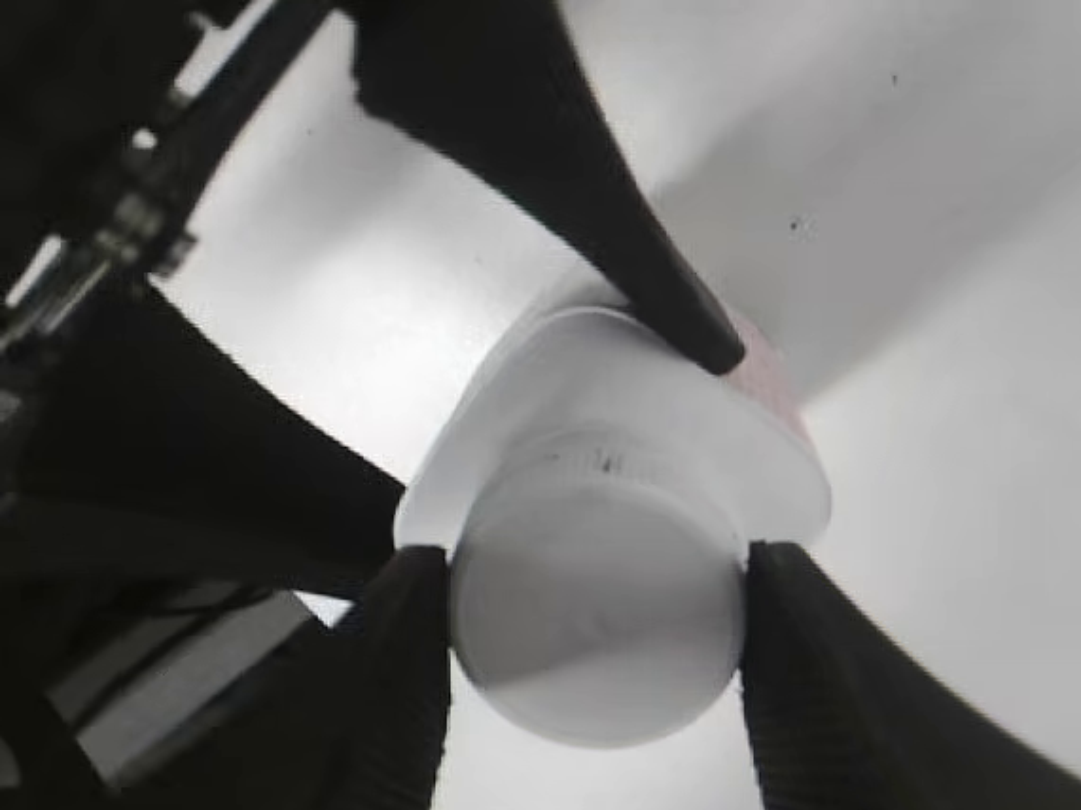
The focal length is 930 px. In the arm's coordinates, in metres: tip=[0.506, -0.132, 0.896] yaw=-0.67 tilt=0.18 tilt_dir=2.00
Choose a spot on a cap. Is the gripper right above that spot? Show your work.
Cap: pixel (597, 634)
Spot straight below the gripper: (601, 614)
Offset right in the image: about 0.001 m
Offset up in the image: about -0.001 m
Image right, in the arm's axes = (cos(yaw), sin(yaw)) = (cos(-0.67), sin(-0.67)) = (0.784, -0.621)
Image up, in the arm's axes = (-sin(yaw), cos(yaw)) = (0.621, 0.784)
Move = offset right * image right + offset up * image up = 0.001 * (0.784, -0.621) + (-0.001) * (0.621, 0.784) = (0.000, -0.001) m
Goal = tip + move = (0.506, -0.132) + (0.000, -0.001) = (0.506, -0.133) m
Distance to move = sqrt(0.000^2 + (-0.001)^2) = 0.001 m
Lined up (within 0.02 m)? 0.001 < 0.02, so yes
